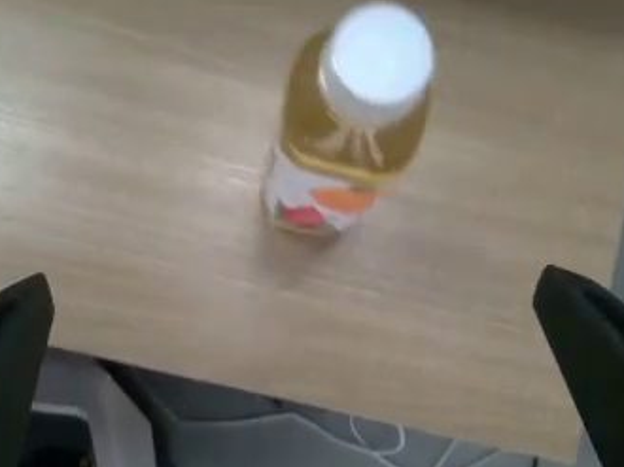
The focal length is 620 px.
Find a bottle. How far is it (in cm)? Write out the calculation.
Location: (354, 116)
Endpoints: (285, 103), (421, 135)
Span in the image = √((421 − 285)² + (135 − 103)²) = 140 px
Actual span ≈ 5.7 cm
Distance from the camera = focal length × actual span ÷ span in the image = 620 × 5.7 ÷ 140 = 25.2 cm
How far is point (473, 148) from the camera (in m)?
0.40
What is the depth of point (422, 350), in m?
0.39
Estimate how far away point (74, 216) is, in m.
0.39
